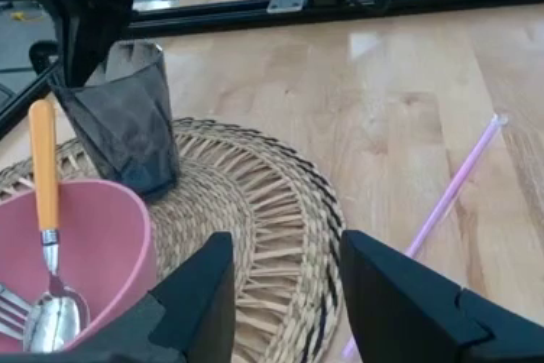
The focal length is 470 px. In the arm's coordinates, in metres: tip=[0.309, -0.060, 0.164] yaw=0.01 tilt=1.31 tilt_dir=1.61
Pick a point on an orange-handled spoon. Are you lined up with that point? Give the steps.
Orange-handled spoon: pixel (42, 175)
Where the gripper would land if lowered vertically: below the image
Offset right in the image ≈ -0.155 m
Offset up in the image ≈ 0.172 m
Image right, in the arm's axes = (cos(yaw), sin(yaw)) = (cos(0.01), sin(0.01)) = (1.000, 0.010)
Image up, in the arm's axes = (-sin(yaw), cos(yaw)) = (-0.010, 1.000)
Move = offset right × image right + offset up × image up = -0.155 × (1.000, 0.010) + 0.172 × (-0.010, 1.000) = (-0.157, 0.170) m
New position = tip + move = (0.309, -0.060) + (-0.157, 0.170) = (0.152, 0.110) m
Distance to move = √((-0.157)² + 0.170²) = 0.231 m
Lined up (within 0.02 m)? 0.231 ≥ 0.02, so no
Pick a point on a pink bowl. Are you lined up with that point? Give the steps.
Pink bowl: pixel (6, 261)
Where the gripper would land if lowered vertically: below the image
Offset right in the image ≈ -0.189 m
Offset up in the image ≈ 0.141 m
Image right, in the arm's axes = (cos(yaw), sin(yaw)) = (cos(0.01), sin(0.01)) = (1.000, 0.010)
Image up, in the arm's axes = (-sin(yaw), cos(yaw)) = (-0.010, 1.000)
Move = offset right × image right + offset up × image up = -0.189 × (1.000, 0.010) + 0.141 × (-0.010, 1.000) = (-0.190, 0.139) m
New position = tip + move = (0.309, -0.060) + (-0.190, 0.139) = (0.119, 0.079) m
Distance to move = √((-0.190)² + 0.139²) = 0.235 m
Lined up (within 0.02 m)? 0.235 ≥ 0.02, so no
